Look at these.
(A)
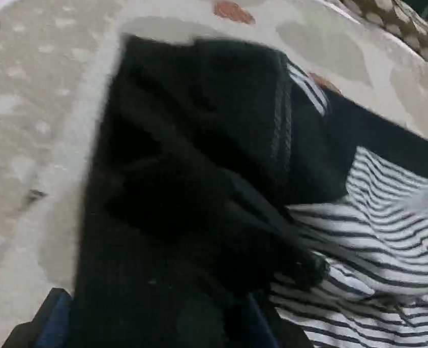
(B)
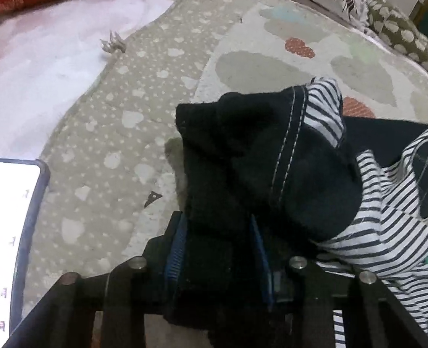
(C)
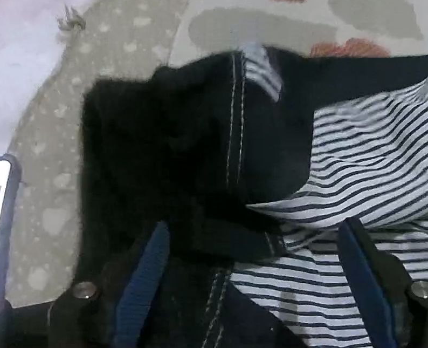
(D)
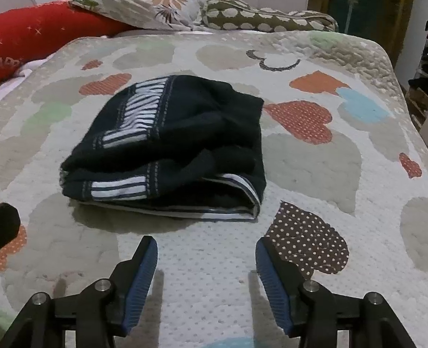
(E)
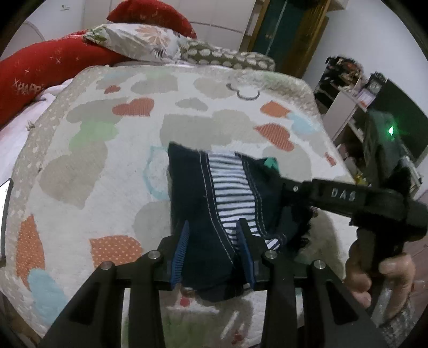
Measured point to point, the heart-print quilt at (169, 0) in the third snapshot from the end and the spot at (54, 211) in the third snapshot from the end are 23 cm apart.
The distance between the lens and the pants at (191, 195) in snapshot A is 11 cm.
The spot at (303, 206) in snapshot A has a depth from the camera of 11 cm.
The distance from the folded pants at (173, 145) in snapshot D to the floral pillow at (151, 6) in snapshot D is 62 cm.
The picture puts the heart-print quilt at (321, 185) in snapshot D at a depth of 19 cm.
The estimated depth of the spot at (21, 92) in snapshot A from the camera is 16 cm.
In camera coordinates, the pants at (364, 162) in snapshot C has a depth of 19 cm.
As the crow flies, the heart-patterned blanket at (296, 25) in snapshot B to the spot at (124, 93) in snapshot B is 29 cm.
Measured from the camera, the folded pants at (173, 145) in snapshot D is 14 cm away.
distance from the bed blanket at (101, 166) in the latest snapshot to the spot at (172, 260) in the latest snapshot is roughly 19 cm
